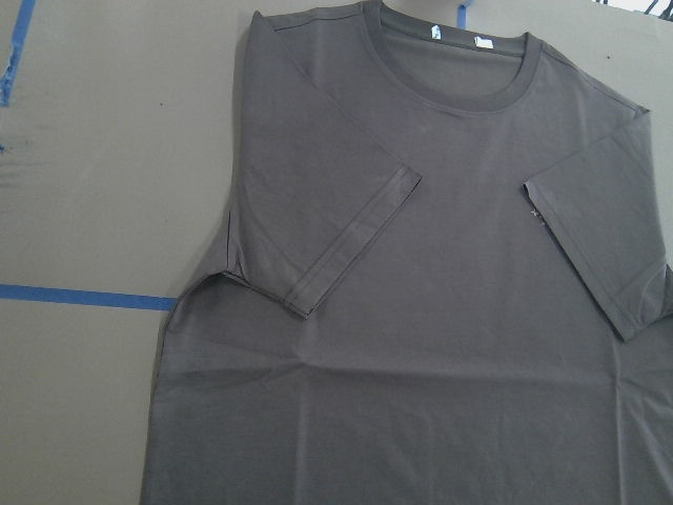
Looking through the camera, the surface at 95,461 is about 327 mm away.
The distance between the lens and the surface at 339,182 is 429 mm.
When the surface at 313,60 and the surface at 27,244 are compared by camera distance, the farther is the surface at 313,60.
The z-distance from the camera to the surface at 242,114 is 427 mm.
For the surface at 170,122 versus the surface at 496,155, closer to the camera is the surface at 170,122.
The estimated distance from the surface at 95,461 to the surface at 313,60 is 375 mm.
